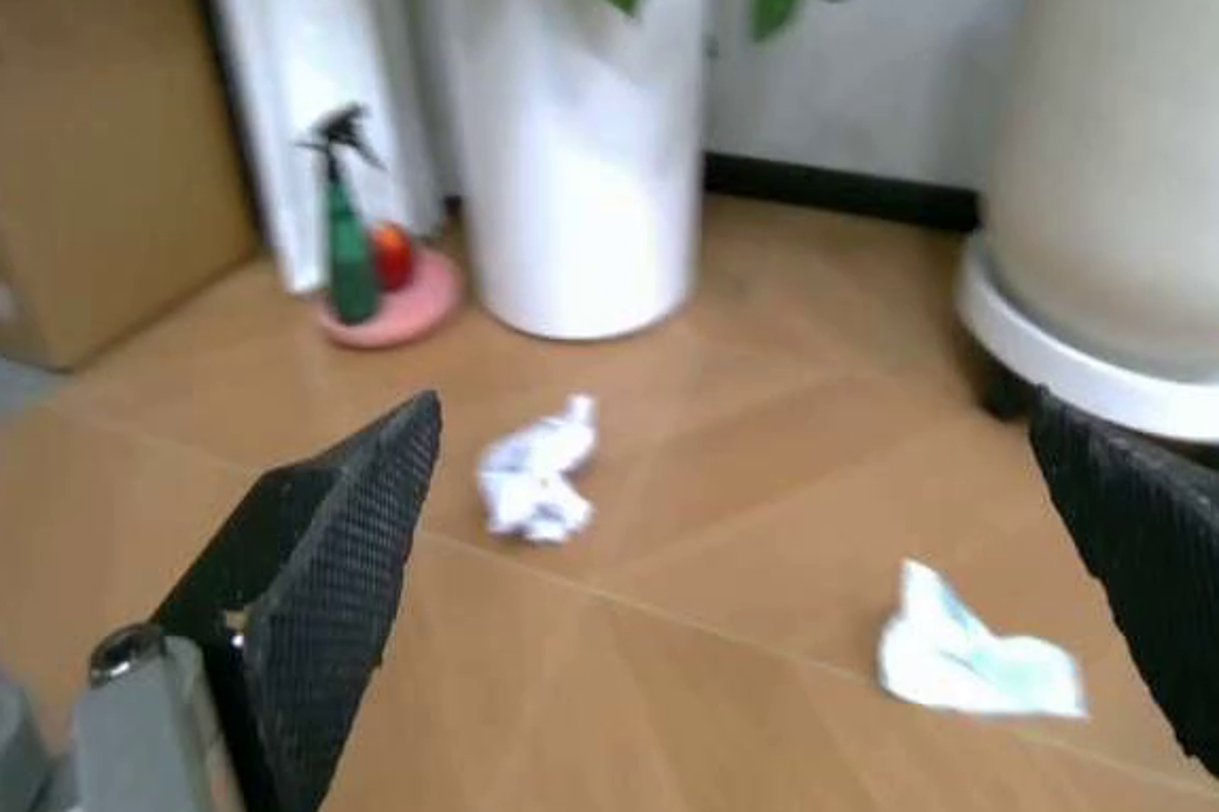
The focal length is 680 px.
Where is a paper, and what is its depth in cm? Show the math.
Pixel: (944, 662)
Endpoints: (887, 623), (1080, 682)
Size in pixels = √((1080 − 887)² + (682 − 623)²) = 202 px
Real size ≈ 16.7 cm
Distance from the camera = focal length × real size ÷ size in pixels = 680 × 16.7 ÷ 202 = 56.2 cm
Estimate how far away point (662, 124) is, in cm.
89.1
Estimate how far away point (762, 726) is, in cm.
57.3
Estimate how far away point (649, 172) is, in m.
0.906
